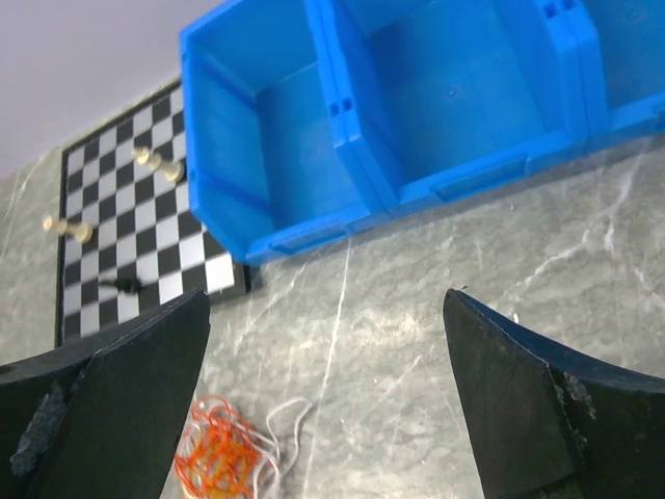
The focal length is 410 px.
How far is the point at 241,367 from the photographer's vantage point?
16.67 inches

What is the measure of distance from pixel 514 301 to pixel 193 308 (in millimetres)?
269

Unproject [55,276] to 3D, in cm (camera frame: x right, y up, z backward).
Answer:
(-42.3, -4.2, -60.0)

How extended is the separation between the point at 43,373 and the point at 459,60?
1.354 feet

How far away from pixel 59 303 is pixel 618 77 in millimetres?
679

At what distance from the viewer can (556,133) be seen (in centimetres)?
28.7

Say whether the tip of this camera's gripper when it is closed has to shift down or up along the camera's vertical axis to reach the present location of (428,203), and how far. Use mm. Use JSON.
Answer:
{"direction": "up", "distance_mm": 55}

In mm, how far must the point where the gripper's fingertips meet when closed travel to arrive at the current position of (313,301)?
258

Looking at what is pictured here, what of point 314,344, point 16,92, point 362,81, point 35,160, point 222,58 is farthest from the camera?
point 35,160

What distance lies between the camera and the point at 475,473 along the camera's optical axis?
1.021ft

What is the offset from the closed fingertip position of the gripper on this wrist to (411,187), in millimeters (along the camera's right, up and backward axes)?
(62, 67, -178)

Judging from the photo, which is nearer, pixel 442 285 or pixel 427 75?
pixel 442 285

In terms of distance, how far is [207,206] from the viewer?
0.35 m

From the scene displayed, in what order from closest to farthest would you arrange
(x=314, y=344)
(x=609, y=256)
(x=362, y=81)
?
1. (x=609, y=256)
2. (x=362, y=81)
3. (x=314, y=344)

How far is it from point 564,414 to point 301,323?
1.138ft

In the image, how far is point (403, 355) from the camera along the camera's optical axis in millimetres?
354

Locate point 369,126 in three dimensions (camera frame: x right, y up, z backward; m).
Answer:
(0.022, 0.095, -0.318)

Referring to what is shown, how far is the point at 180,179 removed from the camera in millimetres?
497

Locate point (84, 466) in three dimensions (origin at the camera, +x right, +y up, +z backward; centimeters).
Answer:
(-4.9, -4.2, -7.8)

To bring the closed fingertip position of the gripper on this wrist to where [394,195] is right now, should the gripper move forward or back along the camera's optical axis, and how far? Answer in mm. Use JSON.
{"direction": "forward", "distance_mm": 175}

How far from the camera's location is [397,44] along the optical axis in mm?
425

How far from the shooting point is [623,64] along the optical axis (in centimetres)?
32.6

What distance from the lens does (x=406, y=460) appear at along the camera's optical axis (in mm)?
334

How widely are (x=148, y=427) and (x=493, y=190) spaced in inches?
12.67

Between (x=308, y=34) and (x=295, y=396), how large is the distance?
0.37m

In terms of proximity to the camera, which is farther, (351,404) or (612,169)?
(351,404)

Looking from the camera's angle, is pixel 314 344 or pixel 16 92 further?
pixel 16 92
